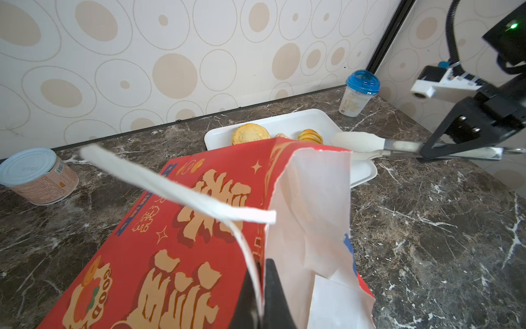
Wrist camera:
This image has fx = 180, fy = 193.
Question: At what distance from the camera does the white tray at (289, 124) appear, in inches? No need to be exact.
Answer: 21 inches

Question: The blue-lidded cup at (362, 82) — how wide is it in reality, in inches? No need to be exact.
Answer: 3 inches

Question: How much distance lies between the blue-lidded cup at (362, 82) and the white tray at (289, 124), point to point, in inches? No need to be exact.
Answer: 9 inches

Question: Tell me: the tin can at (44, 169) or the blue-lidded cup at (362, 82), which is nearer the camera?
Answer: the tin can

